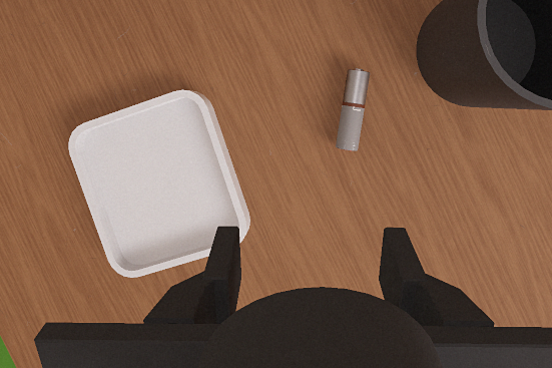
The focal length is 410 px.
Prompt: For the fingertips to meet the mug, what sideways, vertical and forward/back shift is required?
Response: Should be 13.7 centimeters to the right, 6.5 centimeters up and 13.8 centimeters forward.

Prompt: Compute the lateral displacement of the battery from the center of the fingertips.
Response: Approximately 3.1 centimeters to the right.

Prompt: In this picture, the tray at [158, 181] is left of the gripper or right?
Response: The answer is left.

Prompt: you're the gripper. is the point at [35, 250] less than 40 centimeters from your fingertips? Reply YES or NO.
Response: YES

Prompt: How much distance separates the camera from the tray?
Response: Close to 27.8 centimeters.

